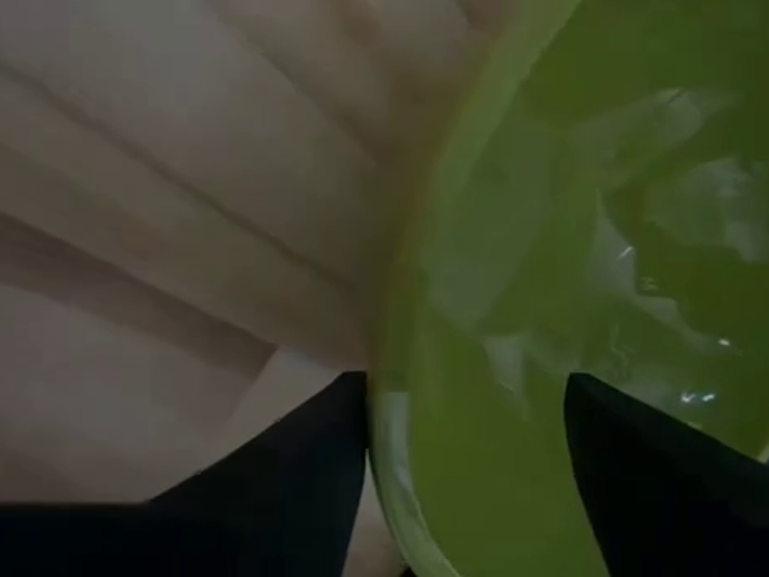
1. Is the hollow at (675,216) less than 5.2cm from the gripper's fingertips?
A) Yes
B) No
B
